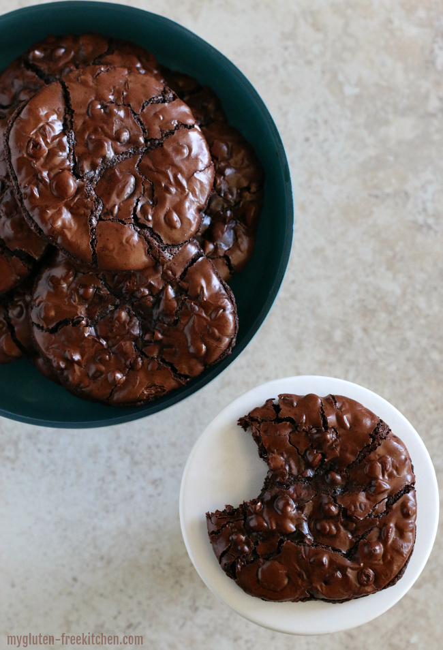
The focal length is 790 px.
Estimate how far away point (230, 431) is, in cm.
36.0
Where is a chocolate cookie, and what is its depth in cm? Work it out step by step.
Pixel: (230, 180)
Edges: (189, 76), (242, 266)
Size in the image = √((242 - 189)² + (266 - 76)²) = 197 px
Real size ≈ 9.1 cm
Distance from the camera = focal length · real size / size in the image = 790 · 9.1 / 197 = 36.5 cm
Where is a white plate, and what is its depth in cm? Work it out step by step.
Pixel: (245, 477)
Edges: (192, 449), (413, 582)
Size in the image = √((413 - 192)² + (582 - 449)²) = 258 px
Real size ≈ 11.6 cm
Distance from the camera = focal length · real size / size in the image = 790 · 11.6 / 258 = 35.5 cm
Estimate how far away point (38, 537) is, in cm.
41.1
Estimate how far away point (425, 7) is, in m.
0.43
